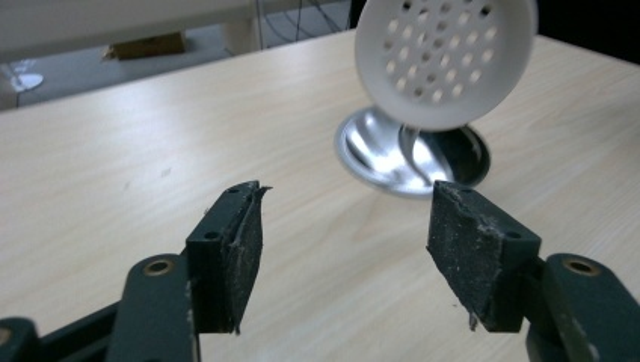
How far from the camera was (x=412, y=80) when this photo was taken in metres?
0.22

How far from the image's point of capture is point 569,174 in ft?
0.99

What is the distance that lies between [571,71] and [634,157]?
206 mm

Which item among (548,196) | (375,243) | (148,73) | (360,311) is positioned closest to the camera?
(360,311)

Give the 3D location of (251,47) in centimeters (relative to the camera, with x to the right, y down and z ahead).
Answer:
(-37.2, -72.3, 176.3)

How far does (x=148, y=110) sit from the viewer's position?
0.39 metres

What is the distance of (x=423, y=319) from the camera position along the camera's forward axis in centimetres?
20.2

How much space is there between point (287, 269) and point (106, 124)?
0.29 metres

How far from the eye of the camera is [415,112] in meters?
0.22

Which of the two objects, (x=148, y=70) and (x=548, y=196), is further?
(x=148, y=70)

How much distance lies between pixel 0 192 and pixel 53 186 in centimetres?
4.2

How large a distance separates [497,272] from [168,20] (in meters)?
1.69

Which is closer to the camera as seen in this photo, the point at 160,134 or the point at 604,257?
the point at 604,257

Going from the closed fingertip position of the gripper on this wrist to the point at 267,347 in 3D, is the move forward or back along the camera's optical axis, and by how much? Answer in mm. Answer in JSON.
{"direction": "forward", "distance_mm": 77}

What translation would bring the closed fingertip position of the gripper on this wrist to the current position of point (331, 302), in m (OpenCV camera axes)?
(-0.002, 0.071, 0.098)

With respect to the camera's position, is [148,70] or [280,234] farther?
[148,70]

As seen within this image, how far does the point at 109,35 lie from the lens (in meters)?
1.33

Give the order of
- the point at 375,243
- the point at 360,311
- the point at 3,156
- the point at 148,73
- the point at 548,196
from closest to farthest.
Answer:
the point at 360,311
the point at 375,243
the point at 548,196
the point at 3,156
the point at 148,73

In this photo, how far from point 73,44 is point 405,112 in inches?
61.04

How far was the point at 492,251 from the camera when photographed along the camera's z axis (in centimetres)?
7.0

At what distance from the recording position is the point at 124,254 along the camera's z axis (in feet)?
0.79

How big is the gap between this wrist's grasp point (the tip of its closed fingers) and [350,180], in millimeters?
184

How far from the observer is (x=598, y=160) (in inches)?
12.42

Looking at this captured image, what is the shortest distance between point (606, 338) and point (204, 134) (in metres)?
0.35

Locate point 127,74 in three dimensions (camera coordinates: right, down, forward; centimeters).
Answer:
(-117.1, -64.9, 197.8)

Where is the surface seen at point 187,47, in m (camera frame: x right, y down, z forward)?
(-0.910, -0.921, 2.242)

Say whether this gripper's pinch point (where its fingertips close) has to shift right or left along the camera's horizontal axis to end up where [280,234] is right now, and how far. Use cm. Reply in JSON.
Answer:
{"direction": "left", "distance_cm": 4.0}
